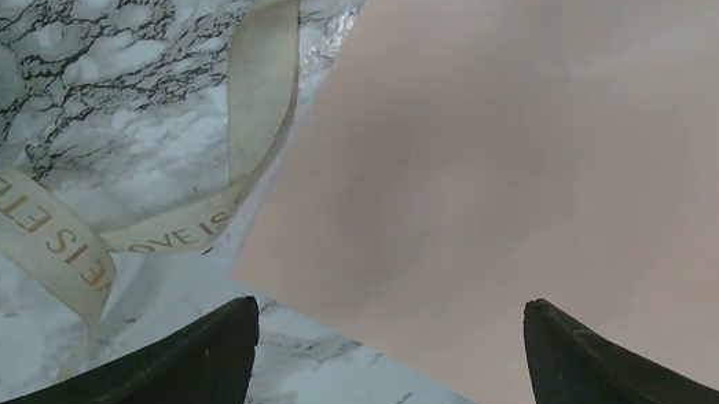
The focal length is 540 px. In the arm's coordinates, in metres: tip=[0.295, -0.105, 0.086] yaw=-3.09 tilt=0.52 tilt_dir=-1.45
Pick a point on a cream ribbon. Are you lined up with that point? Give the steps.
Cream ribbon: at (3, 202)
Spot straight below the gripper: (403, 228)
Offset right in the image ≈ -0.161 m
Offset up in the image ≈ 0.011 m
Image right, in the arm's axes = (cos(yaw), sin(yaw)) = (cos(-3.09), sin(-3.09)) = (-0.999, -0.052)
Image up, in the arm's axes = (-sin(yaw), cos(yaw)) = (0.052, -0.999)
Move = offset right × image right + offset up × image up = -0.161 × (-0.999, -0.052) + 0.011 × (0.052, -0.999) = (0.161, -0.003) m
Goal = tip + move = (0.295, -0.105) + (0.161, -0.003) = (0.456, -0.108) m
Distance to move = √(0.161² + (-0.003)²) = 0.161 m
Lined up (within 0.02 m)? 0.161 ≥ 0.02, so no
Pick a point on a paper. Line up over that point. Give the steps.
Paper: at (580, 106)
Spot straight below the gripper: (403, 228)
Offset right in the image ≈ 0.065 m
Offset up in the image ≈ 0.049 m
Image right, in the arm's axes = (cos(yaw), sin(yaw)) = (cos(-3.09), sin(-3.09)) = (-0.999, -0.052)
Image up, in the arm's axes = (-sin(yaw), cos(yaw)) = (0.052, -0.999)
Move = offset right × image right + offset up × image up = 0.065 × (-0.999, -0.052) + 0.049 × (0.052, -0.999) = (-0.062, -0.052) m
Goal = tip + move = (0.295, -0.105) + (-0.062, -0.052) = (0.233, -0.157) m
Distance to move = √((-0.062)² + (-0.052)²) = 0.081 m
Lined up to begin with (within 0.02 m)? 0.081 ≥ 0.02, so no
